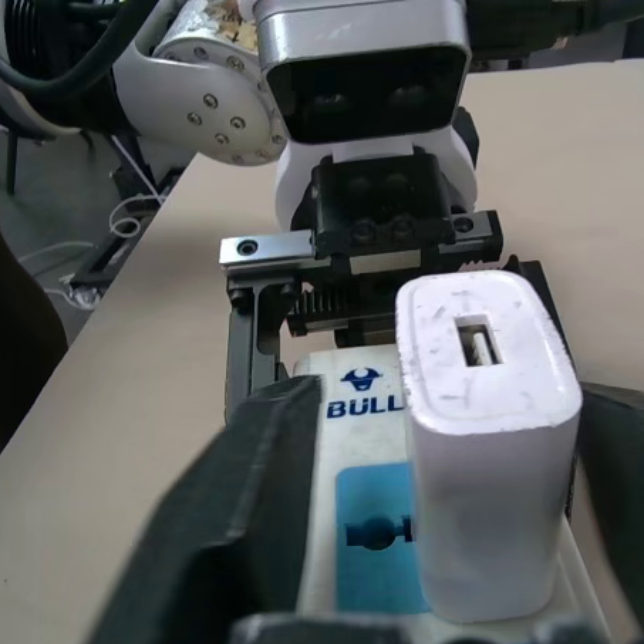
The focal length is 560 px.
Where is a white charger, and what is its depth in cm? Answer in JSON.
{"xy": [484, 427], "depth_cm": 7.6}
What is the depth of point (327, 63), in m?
0.112
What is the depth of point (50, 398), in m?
0.224
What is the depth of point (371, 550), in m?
0.103
